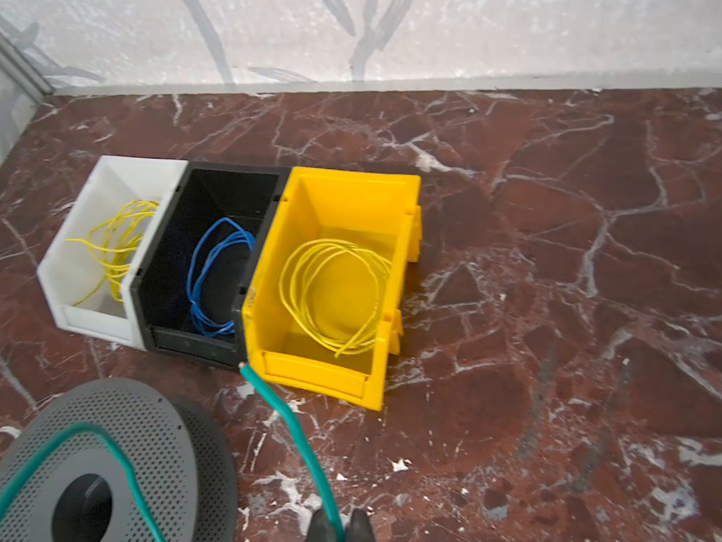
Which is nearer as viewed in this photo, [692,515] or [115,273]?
[692,515]

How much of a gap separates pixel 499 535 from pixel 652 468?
119 millimetres

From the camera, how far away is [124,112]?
1.996 ft

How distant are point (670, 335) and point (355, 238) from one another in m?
0.274

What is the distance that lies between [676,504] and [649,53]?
411 millimetres

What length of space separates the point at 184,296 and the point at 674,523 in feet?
1.456

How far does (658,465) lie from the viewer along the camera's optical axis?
0.966 ft

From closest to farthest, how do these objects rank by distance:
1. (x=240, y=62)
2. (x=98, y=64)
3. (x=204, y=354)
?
1. (x=204, y=354)
2. (x=240, y=62)
3. (x=98, y=64)

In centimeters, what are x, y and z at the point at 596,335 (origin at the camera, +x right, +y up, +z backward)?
(19.3, -5.1, -34.2)

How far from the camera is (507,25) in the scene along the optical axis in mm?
465

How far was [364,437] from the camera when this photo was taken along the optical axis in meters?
0.335

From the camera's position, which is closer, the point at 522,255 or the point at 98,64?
the point at 522,255

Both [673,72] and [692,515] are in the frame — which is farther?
[673,72]

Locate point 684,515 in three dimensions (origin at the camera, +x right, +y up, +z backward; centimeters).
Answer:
(22.0, -15.7, -27.9)

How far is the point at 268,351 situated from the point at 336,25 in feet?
1.271

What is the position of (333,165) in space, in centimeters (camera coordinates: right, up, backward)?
(-3.5, 11.4, -47.8)

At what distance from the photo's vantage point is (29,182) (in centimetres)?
58.2

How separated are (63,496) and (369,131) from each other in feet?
1.475

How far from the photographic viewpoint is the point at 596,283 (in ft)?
1.185

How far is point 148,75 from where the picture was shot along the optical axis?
2.106 feet

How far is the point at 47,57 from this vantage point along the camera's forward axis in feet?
2.157

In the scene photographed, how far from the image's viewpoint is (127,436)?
0.302 m

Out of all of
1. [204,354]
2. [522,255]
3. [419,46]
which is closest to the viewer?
[204,354]
